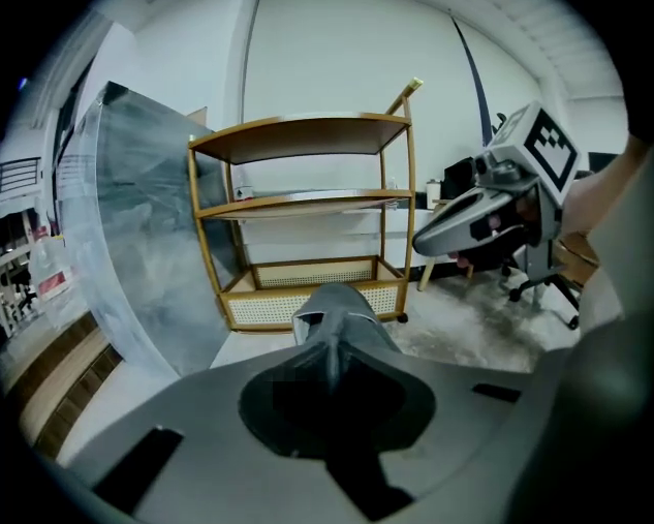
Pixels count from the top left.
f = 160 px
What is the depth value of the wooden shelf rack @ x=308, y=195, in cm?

Maybe 38.0 centimetres.

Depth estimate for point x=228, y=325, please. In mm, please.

It's roughly 543 millimetres from the lens.

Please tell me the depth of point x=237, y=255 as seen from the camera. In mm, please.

Depth: 683 millimetres.

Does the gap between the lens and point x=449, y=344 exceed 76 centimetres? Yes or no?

no

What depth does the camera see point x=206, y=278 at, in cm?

Around 45.5 centimetres.

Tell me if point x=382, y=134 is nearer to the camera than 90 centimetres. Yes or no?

yes

